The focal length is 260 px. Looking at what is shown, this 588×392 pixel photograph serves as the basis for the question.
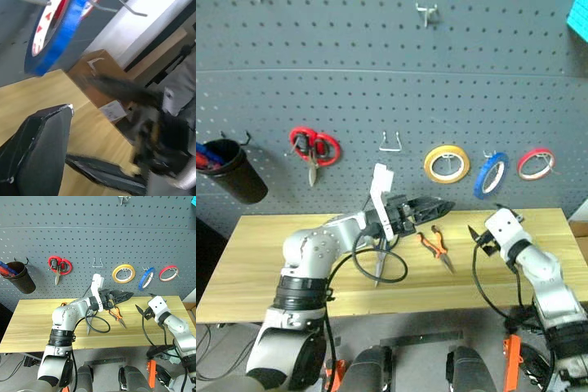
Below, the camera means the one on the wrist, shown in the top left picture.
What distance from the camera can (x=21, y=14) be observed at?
30.0 centimetres

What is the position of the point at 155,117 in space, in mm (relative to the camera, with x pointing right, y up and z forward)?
(51, -17, 222)

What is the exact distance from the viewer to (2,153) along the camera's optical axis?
0.073 metres

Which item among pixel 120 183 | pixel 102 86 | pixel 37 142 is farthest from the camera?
pixel 102 86

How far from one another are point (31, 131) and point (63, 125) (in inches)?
0.89

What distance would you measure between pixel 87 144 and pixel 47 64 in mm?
265

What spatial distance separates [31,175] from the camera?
7.1 centimetres

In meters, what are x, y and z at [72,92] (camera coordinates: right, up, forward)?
(-0.053, 0.013, 0.552)

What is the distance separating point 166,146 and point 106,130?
346mm

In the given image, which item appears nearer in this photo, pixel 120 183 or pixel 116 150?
pixel 120 183

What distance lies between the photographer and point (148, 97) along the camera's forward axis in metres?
0.232

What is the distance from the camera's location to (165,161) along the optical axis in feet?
0.683

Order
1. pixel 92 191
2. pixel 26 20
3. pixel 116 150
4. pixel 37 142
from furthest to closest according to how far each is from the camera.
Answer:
pixel 116 150, pixel 92 191, pixel 26 20, pixel 37 142

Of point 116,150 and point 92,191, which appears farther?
point 116,150

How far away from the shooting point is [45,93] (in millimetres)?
488

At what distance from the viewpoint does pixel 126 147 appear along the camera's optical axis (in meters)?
0.543

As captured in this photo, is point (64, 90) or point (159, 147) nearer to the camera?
point (159, 147)

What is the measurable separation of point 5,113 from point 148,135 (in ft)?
0.809

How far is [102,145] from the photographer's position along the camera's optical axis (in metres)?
0.495

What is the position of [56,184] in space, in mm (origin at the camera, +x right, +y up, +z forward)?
(-14, -29, 89)

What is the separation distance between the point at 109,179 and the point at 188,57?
844 millimetres

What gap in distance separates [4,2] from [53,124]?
0.217 metres

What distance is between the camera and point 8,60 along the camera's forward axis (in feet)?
1.199
